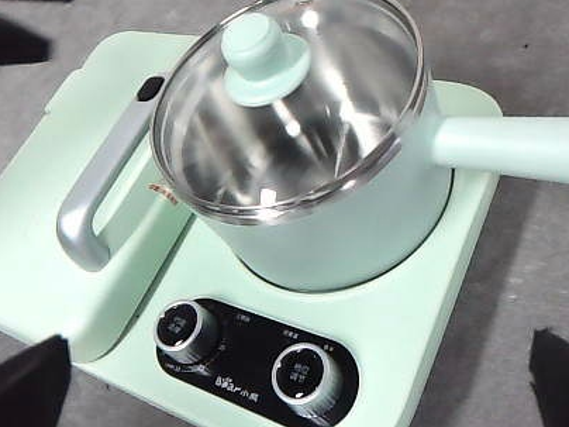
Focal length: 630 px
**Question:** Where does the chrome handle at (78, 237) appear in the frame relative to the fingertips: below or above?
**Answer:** above

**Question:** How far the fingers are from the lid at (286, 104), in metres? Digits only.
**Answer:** 0.22

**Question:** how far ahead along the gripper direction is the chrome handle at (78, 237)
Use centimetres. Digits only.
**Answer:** 25

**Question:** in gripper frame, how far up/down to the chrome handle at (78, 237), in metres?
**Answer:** down 0.09

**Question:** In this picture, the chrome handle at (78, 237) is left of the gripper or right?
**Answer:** left

